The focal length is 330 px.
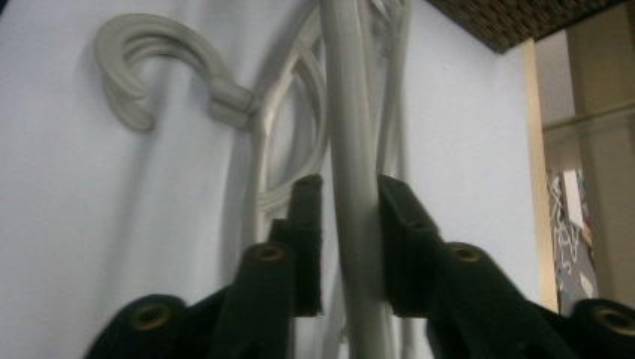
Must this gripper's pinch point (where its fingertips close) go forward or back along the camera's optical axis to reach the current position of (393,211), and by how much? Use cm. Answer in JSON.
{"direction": "back", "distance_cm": 2.8}

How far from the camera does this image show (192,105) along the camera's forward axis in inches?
7.61

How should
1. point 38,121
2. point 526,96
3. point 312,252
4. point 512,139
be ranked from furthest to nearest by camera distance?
1. point 526,96
2. point 512,139
3. point 38,121
4. point 312,252

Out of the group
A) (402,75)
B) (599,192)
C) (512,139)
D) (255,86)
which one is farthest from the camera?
(599,192)

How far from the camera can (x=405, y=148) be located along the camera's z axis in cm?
29.4

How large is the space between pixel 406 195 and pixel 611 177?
1586 mm

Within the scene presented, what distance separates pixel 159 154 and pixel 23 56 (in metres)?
0.073

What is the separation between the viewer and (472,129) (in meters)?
0.360

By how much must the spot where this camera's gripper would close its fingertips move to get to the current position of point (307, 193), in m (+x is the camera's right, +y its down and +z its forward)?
(-0.012, -0.002, -0.017)

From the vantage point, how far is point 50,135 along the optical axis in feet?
0.505

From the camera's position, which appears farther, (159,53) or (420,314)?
(159,53)

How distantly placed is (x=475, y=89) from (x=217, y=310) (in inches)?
15.52

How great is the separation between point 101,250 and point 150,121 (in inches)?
2.79

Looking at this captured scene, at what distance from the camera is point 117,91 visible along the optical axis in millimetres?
170

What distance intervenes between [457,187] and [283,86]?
0.682 feet

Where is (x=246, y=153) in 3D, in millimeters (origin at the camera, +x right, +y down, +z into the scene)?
(-45, -17, 208)

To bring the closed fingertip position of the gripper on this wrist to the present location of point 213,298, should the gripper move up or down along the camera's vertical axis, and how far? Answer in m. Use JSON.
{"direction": "down", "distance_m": 0.018}

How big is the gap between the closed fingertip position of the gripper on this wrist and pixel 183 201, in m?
0.110

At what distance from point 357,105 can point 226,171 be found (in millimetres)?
127

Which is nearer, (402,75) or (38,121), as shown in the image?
(38,121)

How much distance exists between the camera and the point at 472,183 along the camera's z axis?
34.6 cm

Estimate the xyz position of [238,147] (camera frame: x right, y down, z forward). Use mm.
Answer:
(-49, -20, 206)

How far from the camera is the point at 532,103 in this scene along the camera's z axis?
46.1 centimetres

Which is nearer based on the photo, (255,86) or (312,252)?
(312,252)

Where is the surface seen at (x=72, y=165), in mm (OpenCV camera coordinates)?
(-119, -7, 157)

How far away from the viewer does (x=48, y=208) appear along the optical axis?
0.150 metres

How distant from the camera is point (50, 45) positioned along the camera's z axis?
159 millimetres
